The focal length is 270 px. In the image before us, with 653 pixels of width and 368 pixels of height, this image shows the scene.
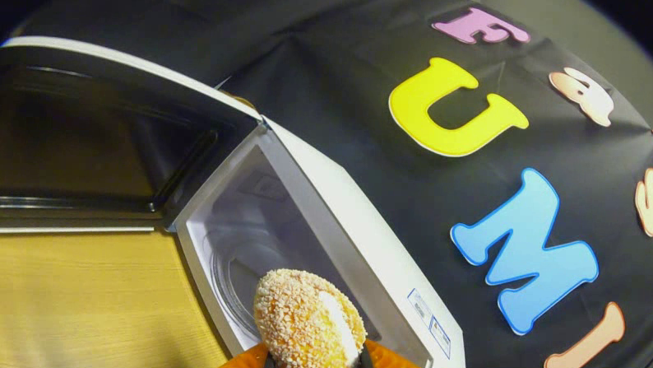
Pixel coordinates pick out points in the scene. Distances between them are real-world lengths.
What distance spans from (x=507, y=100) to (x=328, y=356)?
0.748 metres

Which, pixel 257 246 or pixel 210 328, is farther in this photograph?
pixel 257 246

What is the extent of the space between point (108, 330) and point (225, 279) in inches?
7.35

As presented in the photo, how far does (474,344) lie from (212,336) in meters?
0.557

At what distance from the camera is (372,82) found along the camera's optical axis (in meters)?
0.683

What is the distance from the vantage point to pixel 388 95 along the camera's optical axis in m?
0.659

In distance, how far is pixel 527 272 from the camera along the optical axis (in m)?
0.436

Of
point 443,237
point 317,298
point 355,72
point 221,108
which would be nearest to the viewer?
point 317,298

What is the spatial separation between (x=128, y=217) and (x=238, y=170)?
17.6 centimetres

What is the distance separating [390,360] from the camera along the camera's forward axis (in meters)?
0.096

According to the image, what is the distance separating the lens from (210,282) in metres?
0.304

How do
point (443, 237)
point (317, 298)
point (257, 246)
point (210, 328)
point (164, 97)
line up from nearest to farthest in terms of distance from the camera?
point (317, 298) → point (164, 97) → point (210, 328) → point (257, 246) → point (443, 237)

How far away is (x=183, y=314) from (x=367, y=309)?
0.256 meters

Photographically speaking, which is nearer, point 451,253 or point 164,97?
point 164,97

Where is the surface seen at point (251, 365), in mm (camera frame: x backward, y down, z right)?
(-90, 93, -35)

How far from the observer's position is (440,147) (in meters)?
0.580

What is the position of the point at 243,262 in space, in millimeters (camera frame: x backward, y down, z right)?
(-379, 135, -131)

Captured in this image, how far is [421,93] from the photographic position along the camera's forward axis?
62.6 cm

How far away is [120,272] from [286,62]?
0.725 m

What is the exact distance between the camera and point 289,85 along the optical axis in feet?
2.384

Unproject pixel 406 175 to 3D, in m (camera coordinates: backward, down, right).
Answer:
(-0.600, -0.027, 0.188)

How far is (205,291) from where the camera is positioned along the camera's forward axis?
304 millimetres

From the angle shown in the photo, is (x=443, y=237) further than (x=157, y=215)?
Yes
